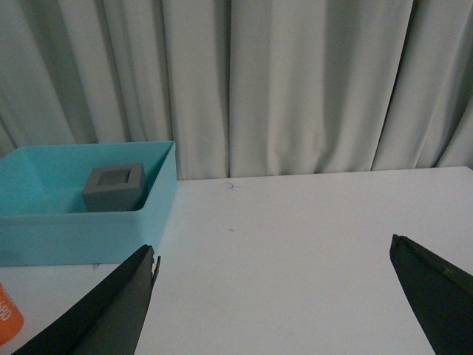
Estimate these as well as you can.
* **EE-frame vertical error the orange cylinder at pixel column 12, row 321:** 10.1 inches down
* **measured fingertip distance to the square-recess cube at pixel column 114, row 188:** 17.3 inches
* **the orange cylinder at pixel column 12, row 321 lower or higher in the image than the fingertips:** lower
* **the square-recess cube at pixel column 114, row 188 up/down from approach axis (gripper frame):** 7.2 inches down
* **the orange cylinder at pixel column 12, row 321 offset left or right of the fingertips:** 11.1 inches to the left
